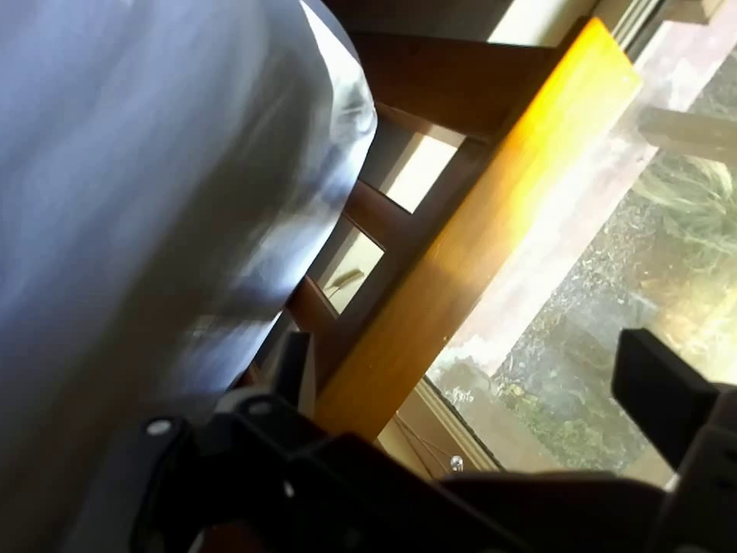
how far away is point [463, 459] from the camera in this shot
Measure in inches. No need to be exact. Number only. 19
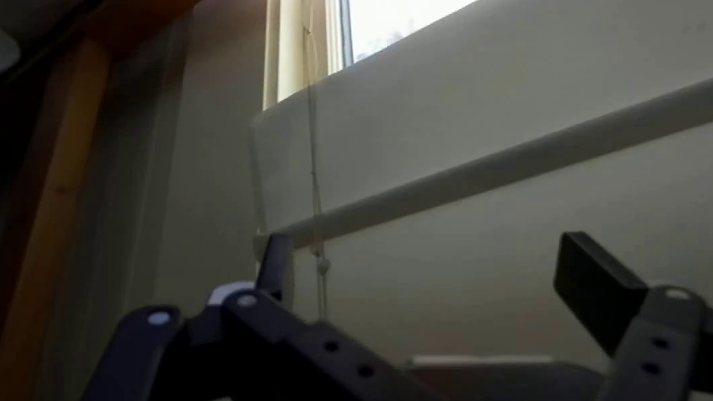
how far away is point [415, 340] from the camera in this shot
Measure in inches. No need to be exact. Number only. 13
